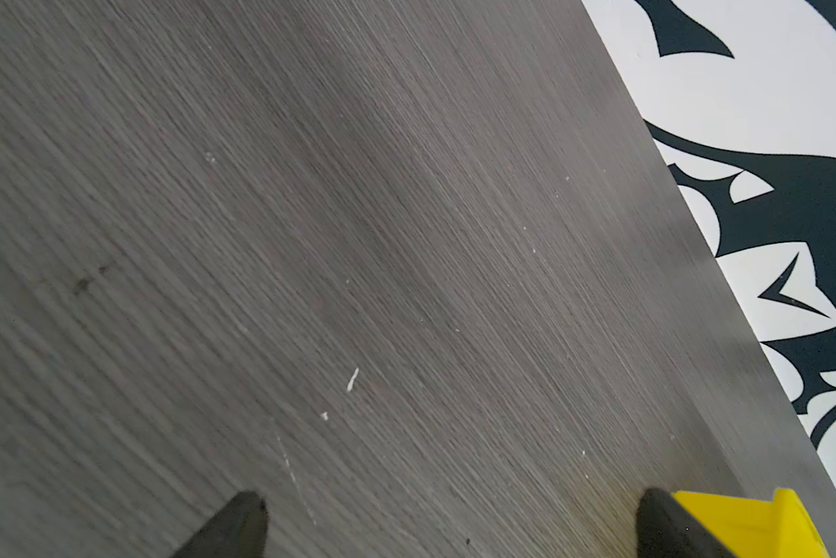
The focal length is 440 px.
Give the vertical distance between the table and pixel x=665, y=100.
It's 1.8 cm up.
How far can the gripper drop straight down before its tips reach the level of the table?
I'd estimate 9.6 cm.
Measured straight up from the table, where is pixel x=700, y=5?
Its height is 7.6 cm.
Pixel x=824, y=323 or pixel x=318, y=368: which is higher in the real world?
It's pixel x=824, y=323.
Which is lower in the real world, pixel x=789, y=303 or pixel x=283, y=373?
It's pixel x=283, y=373.
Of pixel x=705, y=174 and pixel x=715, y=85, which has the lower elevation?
Pixel x=705, y=174 is lower.
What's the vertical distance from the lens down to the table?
It's 17.9 cm up.
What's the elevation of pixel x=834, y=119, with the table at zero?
Its height is 12.8 cm.
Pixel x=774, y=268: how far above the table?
Its height is 3.8 cm.
